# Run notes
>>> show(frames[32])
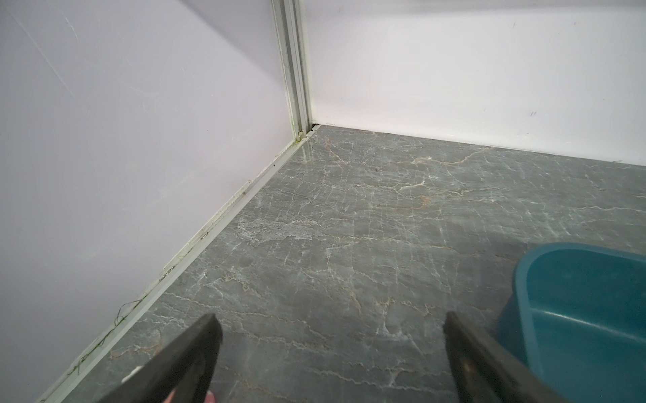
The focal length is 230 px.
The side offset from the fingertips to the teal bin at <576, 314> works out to 18.8cm to the right.
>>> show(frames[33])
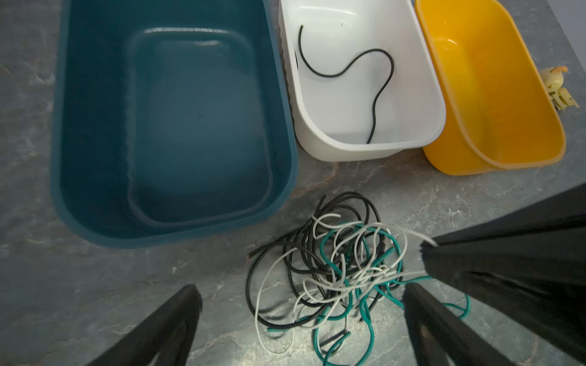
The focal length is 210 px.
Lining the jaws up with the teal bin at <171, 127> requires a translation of 12.9cm to the left and 3.8cm up.
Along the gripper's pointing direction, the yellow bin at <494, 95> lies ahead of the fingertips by 26.8cm.
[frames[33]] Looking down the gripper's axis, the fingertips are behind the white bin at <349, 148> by 11.4cm.
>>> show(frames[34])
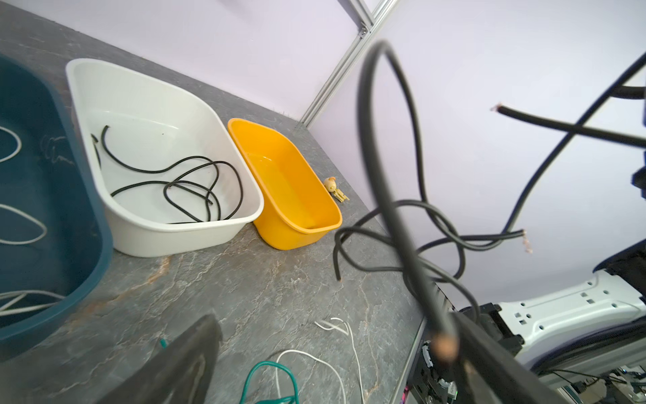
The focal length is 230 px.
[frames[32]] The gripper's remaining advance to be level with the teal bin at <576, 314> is 5.2cm.
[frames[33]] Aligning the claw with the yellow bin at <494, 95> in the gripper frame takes 30.4cm to the right and 5.6cm up.
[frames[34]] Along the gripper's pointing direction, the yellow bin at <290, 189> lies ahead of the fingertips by 39.0cm.
